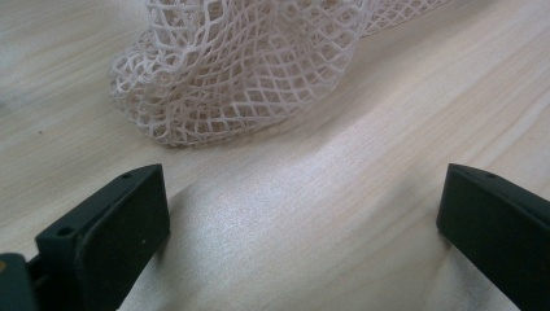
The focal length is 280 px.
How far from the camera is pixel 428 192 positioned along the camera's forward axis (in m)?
0.105

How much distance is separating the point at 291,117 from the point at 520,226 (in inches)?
3.19

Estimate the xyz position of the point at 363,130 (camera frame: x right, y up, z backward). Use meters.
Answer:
(0.037, 0.011, -0.117)

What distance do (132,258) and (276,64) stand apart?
8.0 cm

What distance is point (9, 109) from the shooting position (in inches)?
4.86

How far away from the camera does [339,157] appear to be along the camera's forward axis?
0.366 ft

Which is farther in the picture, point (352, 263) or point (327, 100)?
point (327, 100)

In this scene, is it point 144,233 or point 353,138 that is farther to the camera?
point 353,138

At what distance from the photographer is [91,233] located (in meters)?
0.055

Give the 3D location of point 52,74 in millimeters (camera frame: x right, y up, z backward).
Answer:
(-105, 38, -132)

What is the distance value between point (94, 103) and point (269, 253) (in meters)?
0.101

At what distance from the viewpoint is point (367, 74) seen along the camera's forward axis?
131mm

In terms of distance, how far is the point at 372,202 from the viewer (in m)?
0.103

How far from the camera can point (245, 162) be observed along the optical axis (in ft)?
0.363

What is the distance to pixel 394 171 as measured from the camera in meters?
0.109

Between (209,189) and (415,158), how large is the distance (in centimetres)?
8.1

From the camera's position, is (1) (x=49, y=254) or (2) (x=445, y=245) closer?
(1) (x=49, y=254)
